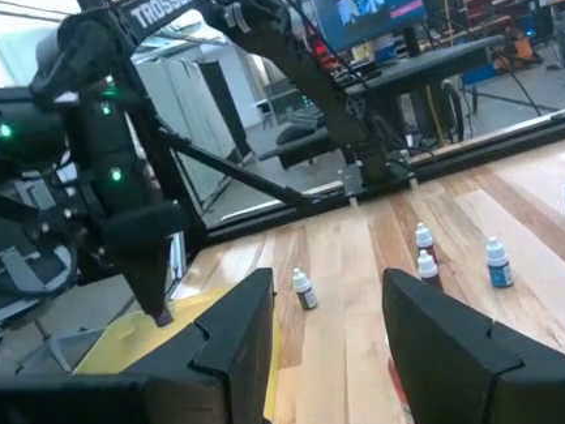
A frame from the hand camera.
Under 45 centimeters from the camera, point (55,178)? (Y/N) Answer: Y
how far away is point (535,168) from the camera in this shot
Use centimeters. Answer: Approximately 63.7 centimeters.
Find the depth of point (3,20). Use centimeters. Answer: Looks like 337.3 centimeters.
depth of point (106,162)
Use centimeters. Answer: 36.5 centimeters.
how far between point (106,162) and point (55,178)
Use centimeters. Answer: Straight line: 4.3 centimeters.
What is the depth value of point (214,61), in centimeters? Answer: The camera is 377.9 centimeters from point (214,61).
